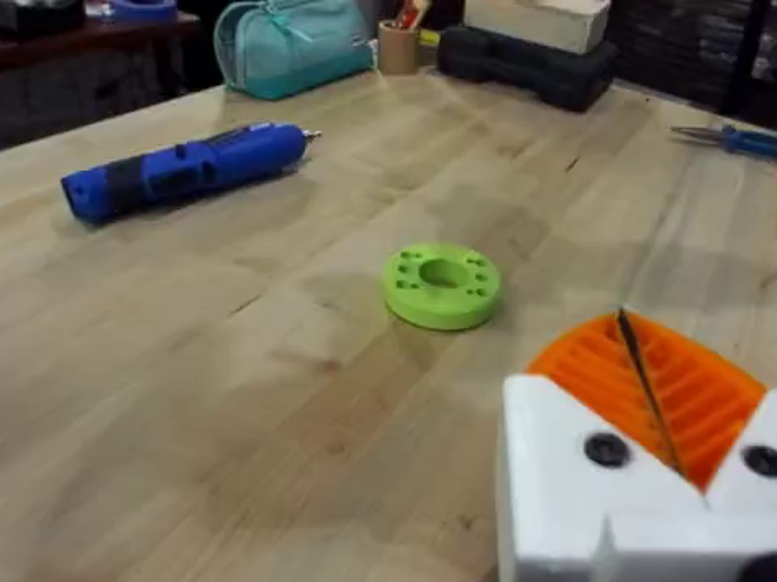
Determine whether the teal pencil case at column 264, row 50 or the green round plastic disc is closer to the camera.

green round plastic disc

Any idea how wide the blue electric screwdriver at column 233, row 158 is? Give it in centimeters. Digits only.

4.2

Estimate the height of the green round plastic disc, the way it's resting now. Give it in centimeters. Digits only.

2.2

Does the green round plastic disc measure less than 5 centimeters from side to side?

no

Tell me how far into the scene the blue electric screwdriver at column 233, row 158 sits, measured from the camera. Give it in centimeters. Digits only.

51.6

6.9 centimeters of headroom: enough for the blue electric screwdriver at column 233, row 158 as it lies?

yes

